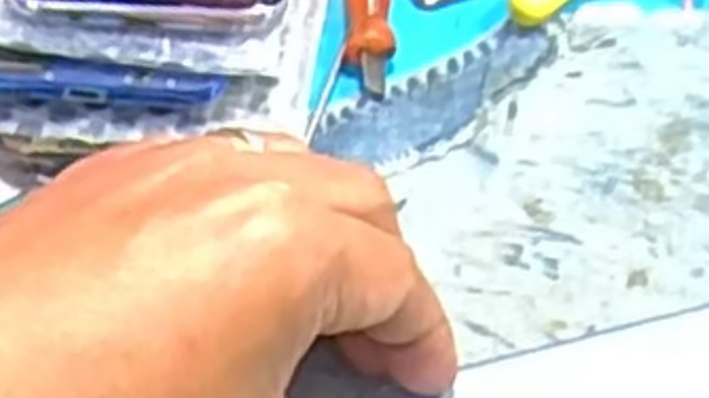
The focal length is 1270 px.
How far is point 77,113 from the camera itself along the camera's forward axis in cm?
33.9

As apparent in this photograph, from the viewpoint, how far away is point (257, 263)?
23.8cm

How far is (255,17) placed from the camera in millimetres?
329

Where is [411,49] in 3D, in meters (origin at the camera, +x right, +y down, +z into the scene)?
(0.016, -0.043, 0.376)

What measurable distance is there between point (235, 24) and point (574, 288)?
11.1 cm

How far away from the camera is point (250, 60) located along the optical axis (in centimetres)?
33.1

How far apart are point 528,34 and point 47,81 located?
0.455 ft

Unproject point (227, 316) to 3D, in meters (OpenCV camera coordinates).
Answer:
(-0.024, 0.022, 0.233)

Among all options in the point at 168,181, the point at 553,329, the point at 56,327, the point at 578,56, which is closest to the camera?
the point at 56,327

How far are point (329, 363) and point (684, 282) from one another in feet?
0.31

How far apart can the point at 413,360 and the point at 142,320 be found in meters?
0.09

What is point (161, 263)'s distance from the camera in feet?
0.76

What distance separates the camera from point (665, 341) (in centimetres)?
32.3

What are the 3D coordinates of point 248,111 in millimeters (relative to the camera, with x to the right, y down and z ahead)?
(-29, -23, 342)

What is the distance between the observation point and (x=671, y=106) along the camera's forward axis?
1.198 ft

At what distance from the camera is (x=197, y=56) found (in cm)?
33.0

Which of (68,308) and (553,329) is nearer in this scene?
(68,308)

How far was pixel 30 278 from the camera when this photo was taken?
228 mm

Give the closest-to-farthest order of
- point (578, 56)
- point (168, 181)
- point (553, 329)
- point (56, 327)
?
point (56, 327)
point (168, 181)
point (553, 329)
point (578, 56)

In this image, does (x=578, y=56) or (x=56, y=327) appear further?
(x=578, y=56)
